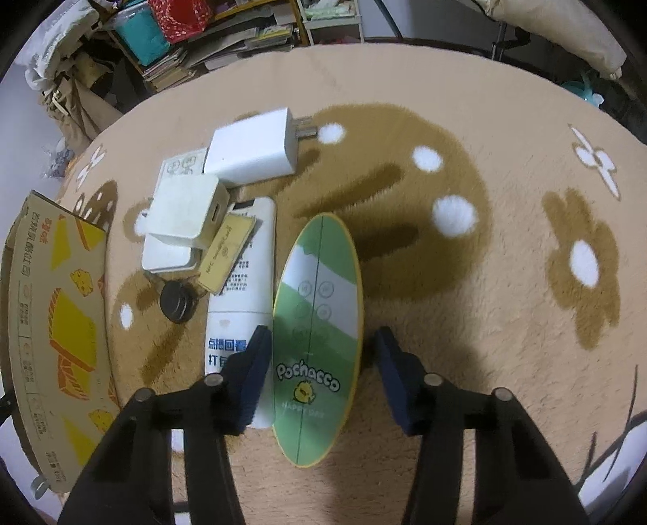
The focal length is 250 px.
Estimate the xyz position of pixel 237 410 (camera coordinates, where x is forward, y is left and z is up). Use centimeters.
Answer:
(6.5, 2.6, -4.4)

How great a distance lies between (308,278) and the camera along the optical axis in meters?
0.135

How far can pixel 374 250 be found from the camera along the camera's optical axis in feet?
0.445

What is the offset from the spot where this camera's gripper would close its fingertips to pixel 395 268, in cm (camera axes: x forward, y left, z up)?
(0.1, -3.8, 3.6)

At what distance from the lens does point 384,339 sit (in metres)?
0.103

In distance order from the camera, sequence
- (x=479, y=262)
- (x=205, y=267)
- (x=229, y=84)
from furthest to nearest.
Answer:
(x=229, y=84) → (x=205, y=267) → (x=479, y=262)

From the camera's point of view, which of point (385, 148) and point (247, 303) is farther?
point (385, 148)

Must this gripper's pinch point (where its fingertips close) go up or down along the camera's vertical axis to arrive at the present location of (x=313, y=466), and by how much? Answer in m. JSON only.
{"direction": "down", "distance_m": 0.077}

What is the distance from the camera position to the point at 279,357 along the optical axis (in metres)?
0.130

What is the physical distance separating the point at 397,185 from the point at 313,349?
0.353 ft

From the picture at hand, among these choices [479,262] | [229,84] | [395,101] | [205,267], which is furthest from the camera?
[229,84]

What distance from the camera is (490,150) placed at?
0.448ft

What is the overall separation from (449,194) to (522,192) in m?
0.061

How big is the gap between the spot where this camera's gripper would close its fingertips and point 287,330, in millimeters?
20

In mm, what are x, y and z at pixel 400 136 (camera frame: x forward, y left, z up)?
(152, -55, 93)

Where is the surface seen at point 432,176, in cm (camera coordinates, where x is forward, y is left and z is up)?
(13.9, -6.9, 5.8)

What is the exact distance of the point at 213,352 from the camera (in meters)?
0.122

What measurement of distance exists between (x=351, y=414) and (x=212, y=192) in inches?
5.92

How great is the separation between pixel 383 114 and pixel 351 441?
21.9 cm

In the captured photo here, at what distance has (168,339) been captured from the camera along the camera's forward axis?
14.9 cm

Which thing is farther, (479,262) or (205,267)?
(205,267)

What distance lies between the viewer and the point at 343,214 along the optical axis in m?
0.146

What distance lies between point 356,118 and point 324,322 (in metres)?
0.149

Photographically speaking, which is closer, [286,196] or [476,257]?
[476,257]

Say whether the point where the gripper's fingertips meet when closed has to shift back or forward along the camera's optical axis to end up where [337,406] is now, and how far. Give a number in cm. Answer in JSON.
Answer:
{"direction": "back", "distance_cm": 2.0}

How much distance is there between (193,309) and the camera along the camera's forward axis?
15.0 centimetres

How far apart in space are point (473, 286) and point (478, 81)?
22.0cm
